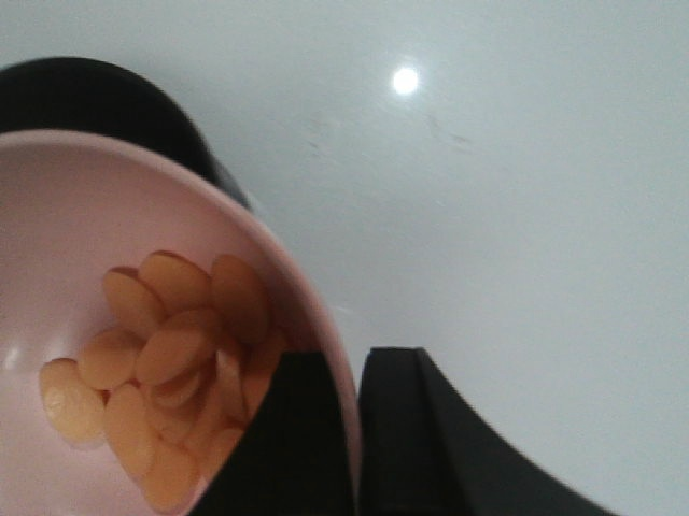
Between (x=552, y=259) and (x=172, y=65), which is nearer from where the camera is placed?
(x=552, y=259)

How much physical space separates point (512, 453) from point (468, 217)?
0.245 metres

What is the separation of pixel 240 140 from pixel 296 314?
220 millimetres

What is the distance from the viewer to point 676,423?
0.277m

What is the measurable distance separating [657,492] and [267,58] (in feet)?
1.090

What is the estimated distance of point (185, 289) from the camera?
15.4 cm

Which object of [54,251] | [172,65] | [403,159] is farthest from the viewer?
[172,65]

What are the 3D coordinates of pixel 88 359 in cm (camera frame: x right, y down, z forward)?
(-7.4, 3.3, 15.7)

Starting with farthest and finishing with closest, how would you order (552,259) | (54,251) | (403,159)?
(403,159) > (552,259) > (54,251)

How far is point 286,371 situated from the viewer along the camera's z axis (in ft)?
0.360

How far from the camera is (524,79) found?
1.079 feet

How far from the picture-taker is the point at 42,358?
156 millimetres

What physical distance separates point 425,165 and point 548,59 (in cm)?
10.1

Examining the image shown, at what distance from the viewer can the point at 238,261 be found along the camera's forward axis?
0.144 m

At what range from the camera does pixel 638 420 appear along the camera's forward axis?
279 millimetres

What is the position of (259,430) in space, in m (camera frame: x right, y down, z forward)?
(-0.014, 0.032, 0.092)

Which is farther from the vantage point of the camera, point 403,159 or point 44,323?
point 403,159

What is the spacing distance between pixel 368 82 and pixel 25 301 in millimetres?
248

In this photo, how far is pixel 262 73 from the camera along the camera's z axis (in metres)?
0.345

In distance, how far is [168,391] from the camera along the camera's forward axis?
15.5 cm

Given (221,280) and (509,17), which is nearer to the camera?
(221,280)

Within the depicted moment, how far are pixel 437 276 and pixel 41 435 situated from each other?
21.4cm

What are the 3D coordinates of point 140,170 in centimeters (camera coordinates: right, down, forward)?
(-4.6, -1.7, 12.2)
